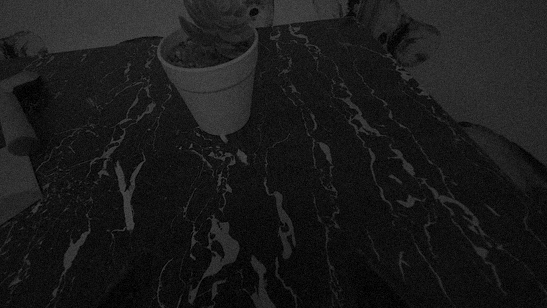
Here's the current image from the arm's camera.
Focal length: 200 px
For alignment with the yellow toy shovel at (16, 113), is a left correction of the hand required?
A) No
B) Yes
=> B) Yes
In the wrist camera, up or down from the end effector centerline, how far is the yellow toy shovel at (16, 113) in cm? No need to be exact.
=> up: 1 cm
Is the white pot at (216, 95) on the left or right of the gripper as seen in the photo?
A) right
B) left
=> B) left
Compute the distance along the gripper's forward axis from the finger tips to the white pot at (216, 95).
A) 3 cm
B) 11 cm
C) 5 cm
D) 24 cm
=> B) 11 cm
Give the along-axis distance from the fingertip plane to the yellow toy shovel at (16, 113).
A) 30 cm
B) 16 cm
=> B) 16 cm
